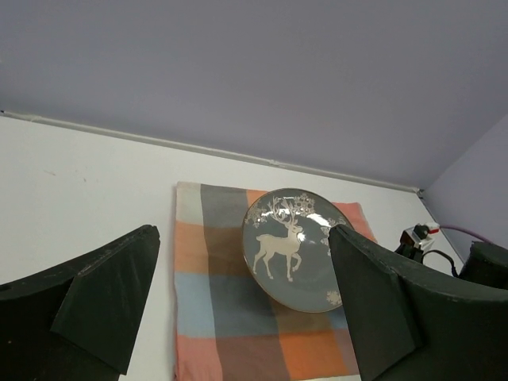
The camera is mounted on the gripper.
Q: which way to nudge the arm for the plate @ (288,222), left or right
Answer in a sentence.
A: The lateral correction needed for the plate is to the right.
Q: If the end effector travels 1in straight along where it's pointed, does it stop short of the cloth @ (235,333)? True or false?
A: True
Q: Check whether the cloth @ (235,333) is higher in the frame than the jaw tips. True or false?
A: False.
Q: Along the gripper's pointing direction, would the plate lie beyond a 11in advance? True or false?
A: False
